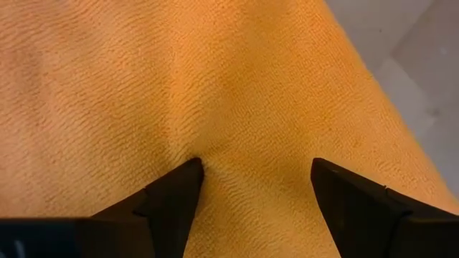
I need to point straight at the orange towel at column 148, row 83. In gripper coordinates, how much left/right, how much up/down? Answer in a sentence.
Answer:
To line the gripper up with the orange towel at column 148, row 83 in its own frame, it should move 4.6 cm to the left and 4.0 cm up.
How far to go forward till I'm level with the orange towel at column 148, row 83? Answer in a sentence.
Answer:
The forward offset of the orange towel at column 148, row 83 from the gripper's fingertips along the gripper's pointing direction is 0.6 cm.
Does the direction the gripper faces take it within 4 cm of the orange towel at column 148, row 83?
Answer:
No
